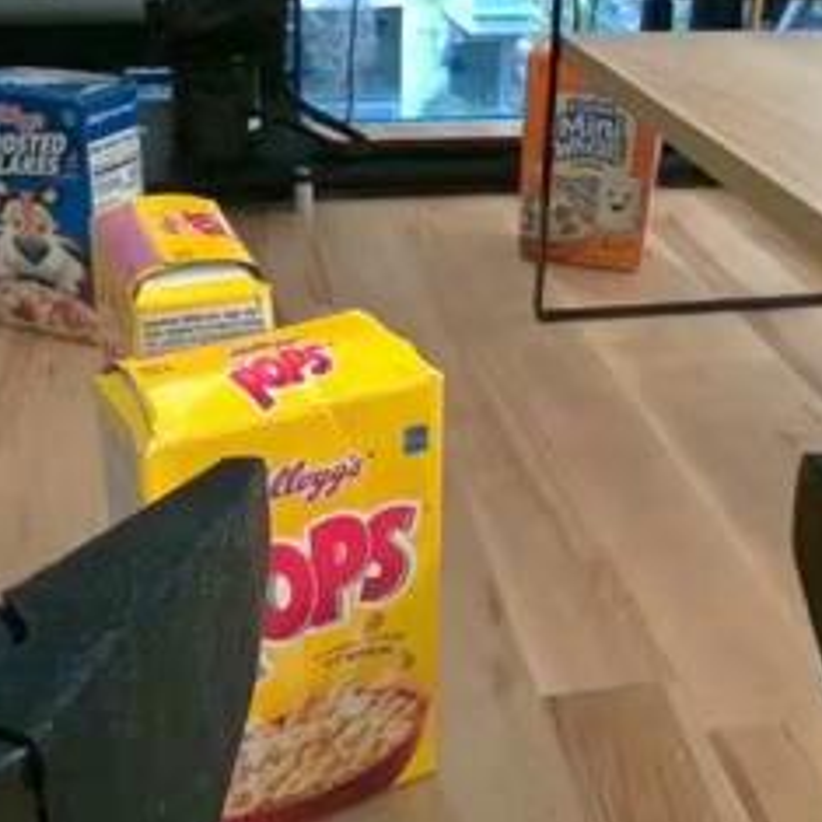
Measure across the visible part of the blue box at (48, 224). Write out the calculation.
Physical size ≈ 12.8 cm
Opposite edges: (48, 71), (48, 330)
Apparent size = 330 - 71 = 259 px
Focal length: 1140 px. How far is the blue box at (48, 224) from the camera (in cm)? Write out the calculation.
Distance = focal length * physical size / apparent size = 1140 * 12.8 / 259 = 56.3 cm
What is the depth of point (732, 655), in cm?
36.0
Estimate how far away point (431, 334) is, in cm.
57.3
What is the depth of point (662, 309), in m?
0.609
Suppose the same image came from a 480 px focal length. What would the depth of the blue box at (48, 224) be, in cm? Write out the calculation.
Distance = focal length * physical size / apparent size = 480 * 12.8 / 259 = 23.7 cm
